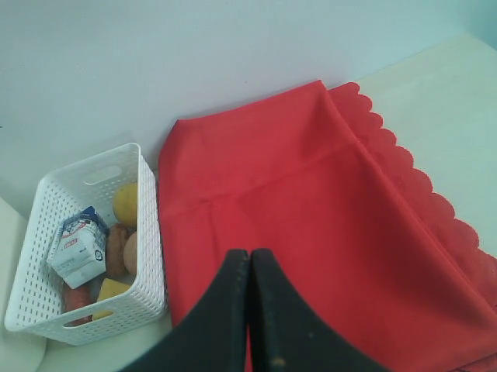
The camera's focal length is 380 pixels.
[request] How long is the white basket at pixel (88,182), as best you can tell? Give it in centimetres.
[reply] It comes to about 22.2 cm.
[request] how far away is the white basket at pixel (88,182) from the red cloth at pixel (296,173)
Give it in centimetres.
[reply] Just about 28.4 cm.
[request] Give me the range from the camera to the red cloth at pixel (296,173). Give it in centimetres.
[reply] About 49.0 cm from the camera.
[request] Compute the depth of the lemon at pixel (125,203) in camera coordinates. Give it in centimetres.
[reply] About 48.5 cm from the camera.
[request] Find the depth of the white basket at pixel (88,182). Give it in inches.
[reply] Approximately 20.9 in.
